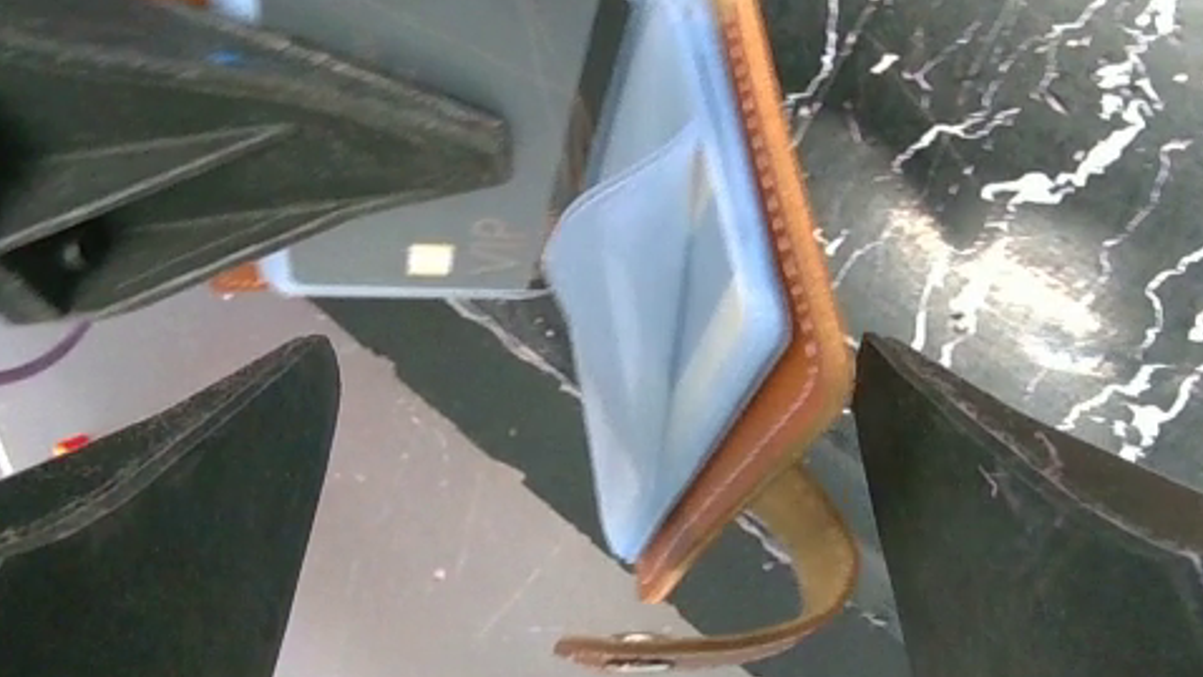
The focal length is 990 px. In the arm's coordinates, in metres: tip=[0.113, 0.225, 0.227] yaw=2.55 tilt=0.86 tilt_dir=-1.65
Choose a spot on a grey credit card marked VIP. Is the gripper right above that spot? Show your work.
Grey credit card marked VIP: pixel (504, 46)
Going straight down, the gripper lands at: (649, 336)
Offset right in the picture ≈ -0.016 m
Offset up in the picture ≈ 0.047 m
Picture right, in the arm's axes = (cos(yaw), sin(yaw)) = (cos(2.55), sin(2.55)) = (-0.830, 0.558)
Picture up, in the arm's axes = (-sin(yaw), cos(yaw)) = (-0.558, -0.830)
Move = offset right · picture right + offset up · picture up = -0.016 · (-0.830, 0.558) + 0.047 · (-0.558, -0.830) = (-0.013, -0.048) m
Target = tip + move = (0.113, 0.225) + (-0.013, -0.048) = (0.100, 0.177) m
Distance to move = √((-0.013)² + (-0.048)²) = 0.050 m
Lined up (within 0.02 m)? 0.050 ≥ 0.02, so no
